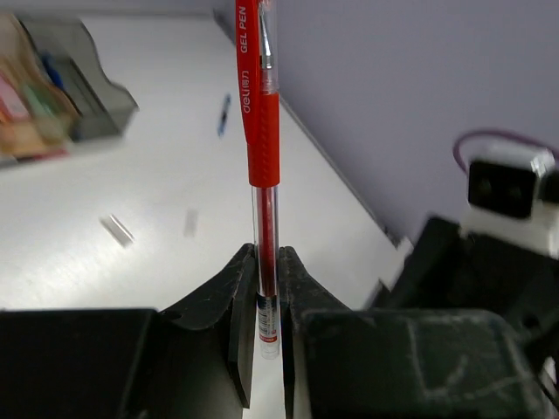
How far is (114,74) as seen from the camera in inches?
21.67

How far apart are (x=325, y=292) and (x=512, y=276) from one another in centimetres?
16.2

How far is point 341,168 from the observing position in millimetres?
857

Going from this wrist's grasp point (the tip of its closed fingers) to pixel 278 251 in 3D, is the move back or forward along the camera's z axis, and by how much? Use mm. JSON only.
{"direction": "back", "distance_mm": 21}

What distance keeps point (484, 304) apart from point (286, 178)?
50.9cm

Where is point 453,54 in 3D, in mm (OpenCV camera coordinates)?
(323, -301, 636)

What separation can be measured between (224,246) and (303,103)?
1.564ft

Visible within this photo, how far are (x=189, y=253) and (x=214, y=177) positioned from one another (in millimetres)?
150

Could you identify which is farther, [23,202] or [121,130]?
[121,130]

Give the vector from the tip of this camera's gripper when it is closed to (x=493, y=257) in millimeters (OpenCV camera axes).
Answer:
(136, 11, 59)

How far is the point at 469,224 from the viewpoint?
0.229 metres

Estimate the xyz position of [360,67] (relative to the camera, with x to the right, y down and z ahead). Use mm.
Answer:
(169, -317, 734)

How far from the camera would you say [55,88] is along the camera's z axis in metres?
0.420

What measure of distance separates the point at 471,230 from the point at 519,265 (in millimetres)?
38

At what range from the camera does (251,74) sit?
0.093m

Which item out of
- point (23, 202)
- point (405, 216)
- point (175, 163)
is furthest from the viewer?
point (405, 216)

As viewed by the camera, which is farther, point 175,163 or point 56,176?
point 175,163

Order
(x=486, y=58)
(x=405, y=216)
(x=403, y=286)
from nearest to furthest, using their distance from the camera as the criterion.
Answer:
(x=403, y=286), (x=486, y=58), (x=405, y=216)

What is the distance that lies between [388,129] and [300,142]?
0.196 meters

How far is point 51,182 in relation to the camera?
41.2 centimetres

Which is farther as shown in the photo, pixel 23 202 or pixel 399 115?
pixel 399 115

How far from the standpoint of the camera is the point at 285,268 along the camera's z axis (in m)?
0.111

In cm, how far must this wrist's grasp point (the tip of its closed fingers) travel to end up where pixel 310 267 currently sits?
46.2

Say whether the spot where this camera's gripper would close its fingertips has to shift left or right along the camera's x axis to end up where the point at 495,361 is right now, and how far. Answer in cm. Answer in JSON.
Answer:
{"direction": "right", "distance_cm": 2.5}

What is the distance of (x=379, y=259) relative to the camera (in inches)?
28.95

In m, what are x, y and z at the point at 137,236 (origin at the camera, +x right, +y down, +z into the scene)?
(-0.188, 0.028, 0.444)

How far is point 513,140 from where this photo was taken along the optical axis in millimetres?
641
